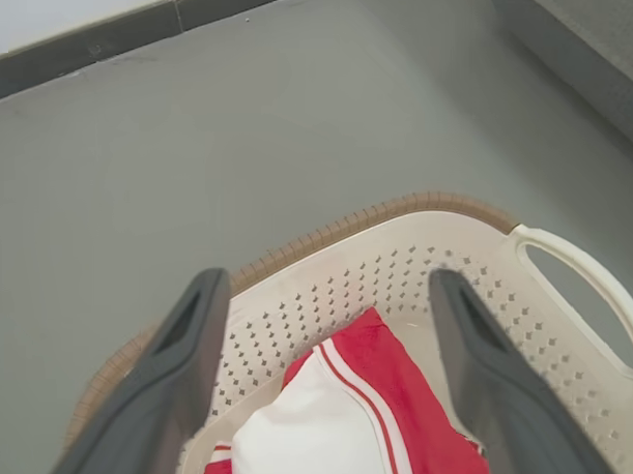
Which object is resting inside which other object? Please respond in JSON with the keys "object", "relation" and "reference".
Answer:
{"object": "red and white fabric", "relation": "in", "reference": "perforated basket"}
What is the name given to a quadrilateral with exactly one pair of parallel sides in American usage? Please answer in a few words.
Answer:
A trapezoid
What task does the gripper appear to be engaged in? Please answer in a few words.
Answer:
Handling laundry
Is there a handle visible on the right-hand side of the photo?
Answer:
Yes, a pale handle is visible on the right-hand side.
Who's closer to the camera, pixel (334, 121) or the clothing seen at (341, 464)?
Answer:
The clothing seen at (341, 464)
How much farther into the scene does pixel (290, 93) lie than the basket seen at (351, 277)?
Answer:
Approximately 24.3 cm
